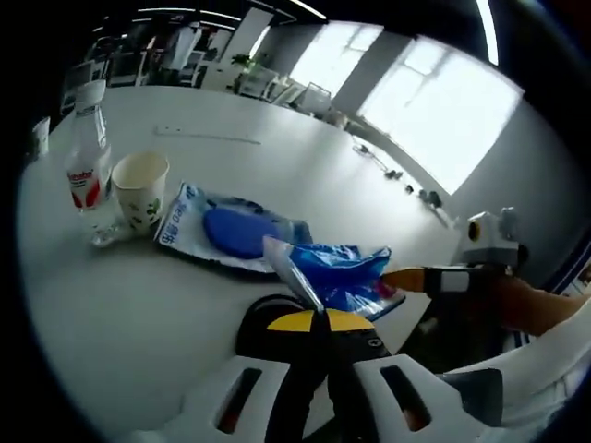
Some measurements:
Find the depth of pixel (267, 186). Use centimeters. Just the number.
37.0
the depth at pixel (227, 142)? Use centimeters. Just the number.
41.6
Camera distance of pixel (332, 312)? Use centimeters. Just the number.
10.4
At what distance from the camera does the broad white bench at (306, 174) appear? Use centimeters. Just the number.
49.3
